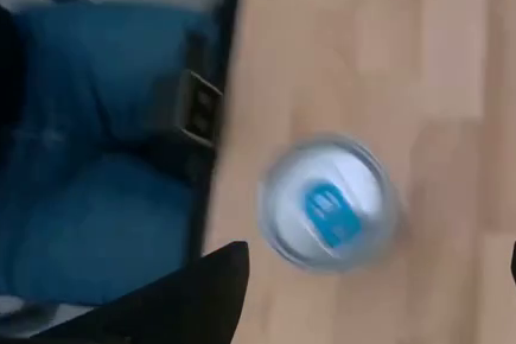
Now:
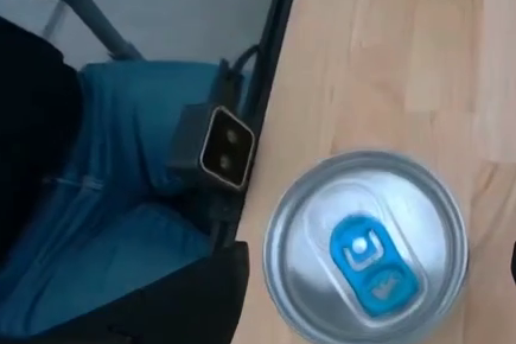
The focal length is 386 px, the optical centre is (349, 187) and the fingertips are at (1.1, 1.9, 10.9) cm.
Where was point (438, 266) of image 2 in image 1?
[378, 213]
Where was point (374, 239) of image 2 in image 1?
[333, 199]
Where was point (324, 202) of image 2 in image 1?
[297, 174]
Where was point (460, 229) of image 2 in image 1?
[393, 191]
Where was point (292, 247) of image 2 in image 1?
[276, 205]
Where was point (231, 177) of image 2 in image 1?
[204, 135]
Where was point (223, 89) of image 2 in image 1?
[189, 53]
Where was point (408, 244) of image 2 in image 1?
[358, 201]
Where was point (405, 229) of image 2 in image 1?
[355, 191]
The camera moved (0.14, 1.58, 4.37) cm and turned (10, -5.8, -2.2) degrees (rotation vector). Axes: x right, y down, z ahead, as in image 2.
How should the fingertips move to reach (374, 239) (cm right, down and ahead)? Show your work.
Match in image 1: (333, 199)
Lens distortion: small
With the camera's turn undone = (333, 199) rotated by (-10, 5.8, 2.2) degrees = (370, 268)
Parallax in y = 268 - 239 = 29 px
Pixels from centre = 268 - 187 = 81 px
Depth = (focal length * move down - pixels from centre * move ahead) / parallax = (386 * 1.58 - 81 * 4.37) / 29 = (609.88 - 353.97) / 29 = 255.91 / 29 = 8.8 cm
Right of the camera = (x - centre x) * depth / focal length = (374 - 349) * 8.8 / 386 = 0.6 cm
Down from the camera = (y - centre y) * depth / focal length = (239 - 187) * 8.8 / 386 = 1.2 cm
Offset = (right, down, depth) - fingertips = (0.6, 1.2, 8.8) - (1.1, 1.9, 10.9) = (-0.5, -0.7, -2.1) cm
Is that point where the fingertips would close? maybe
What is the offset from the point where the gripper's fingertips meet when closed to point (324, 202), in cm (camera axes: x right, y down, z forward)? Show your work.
Match in image 1: (297, 174)
Lens distortion: small
With the camera's turn undone = (297, 174) rotated by (-10, 5.8, 2.2) degrees = (335, 240)
Parallax in y = 240 - 202 = 38 px
Pixels from centre = 240 - 187 = 53 px
Depth = (focal length * move down - pixels from centre * move ahead) / parallax = (386 * 1.58 - 53 * 4.37) / 38 = (609.88 - 231.61) / 38 = 378.27 / 38 = 10.0 cm
Right of the camera = (x - centre x) * depth / focal length = (324 - 349) * 10.0 / 386 = -0.6 cm
Down from the camera = (y - centre y) * depth / focal length = (202 - 187) * 10.0 / 386 = 0.4 cm
Offset = (right, down, depth) - fingertips = (-0.6, 0.4, 10.0) - (1.1, 1.9, 10.9) = (-1.7, -1.5, -0.9) cm
Is that point where the fingertips would close? maybe
